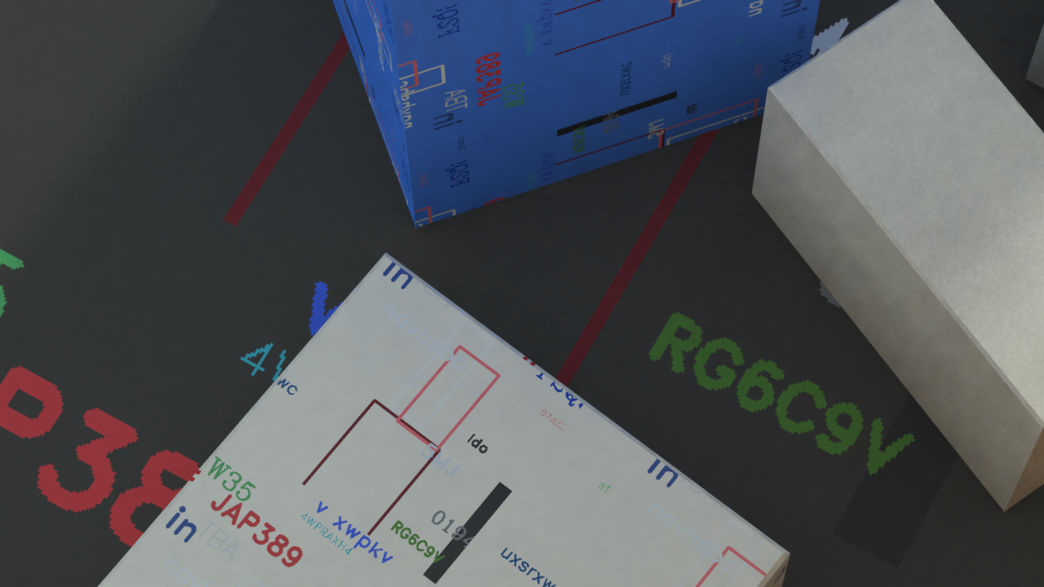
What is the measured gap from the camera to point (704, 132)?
1.854 ft

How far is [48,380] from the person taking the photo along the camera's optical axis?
551 mm

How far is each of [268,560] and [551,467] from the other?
0.157 ft

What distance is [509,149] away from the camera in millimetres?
542

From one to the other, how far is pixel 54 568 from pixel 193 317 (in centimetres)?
5.0

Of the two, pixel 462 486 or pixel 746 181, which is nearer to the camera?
pixel 462 486

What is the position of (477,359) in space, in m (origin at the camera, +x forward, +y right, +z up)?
(0.524, -0.007, -0.011)

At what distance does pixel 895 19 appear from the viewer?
0.52m

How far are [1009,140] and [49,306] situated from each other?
0.17 meters

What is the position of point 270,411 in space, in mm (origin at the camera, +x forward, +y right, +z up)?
(521, -41, -19)

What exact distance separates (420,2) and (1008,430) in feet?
0.39

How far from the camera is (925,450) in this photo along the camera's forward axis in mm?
545

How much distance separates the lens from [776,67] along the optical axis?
21.61 inches

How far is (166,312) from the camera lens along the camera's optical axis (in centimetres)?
55.5

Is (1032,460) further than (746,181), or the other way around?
(746,181)

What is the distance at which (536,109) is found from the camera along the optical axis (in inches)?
20.86

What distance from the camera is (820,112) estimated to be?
20.34 inches

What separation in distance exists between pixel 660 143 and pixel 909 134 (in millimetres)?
61

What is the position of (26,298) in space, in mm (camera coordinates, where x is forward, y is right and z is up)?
(557, -86, -1)
